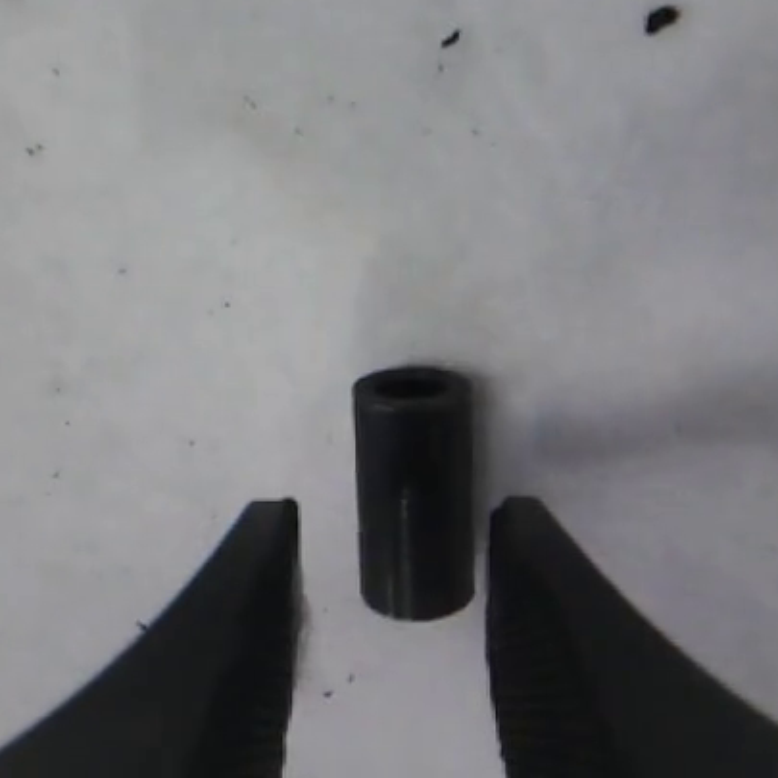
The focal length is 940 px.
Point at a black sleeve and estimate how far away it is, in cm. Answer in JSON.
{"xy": [413, 492], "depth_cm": 13.3}
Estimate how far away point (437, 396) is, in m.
0.136
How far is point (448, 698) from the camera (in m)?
0.158
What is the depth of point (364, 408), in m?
0.135
